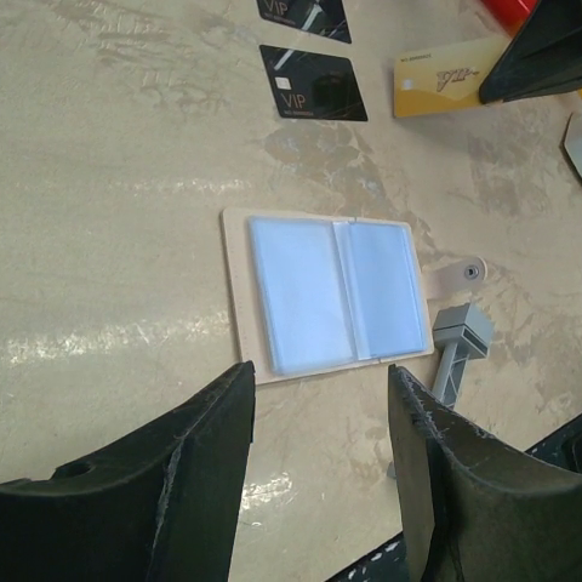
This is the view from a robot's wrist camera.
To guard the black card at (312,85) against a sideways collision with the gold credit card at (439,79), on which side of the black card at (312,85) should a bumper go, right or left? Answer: Right
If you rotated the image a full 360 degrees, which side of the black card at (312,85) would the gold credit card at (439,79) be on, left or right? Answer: Right
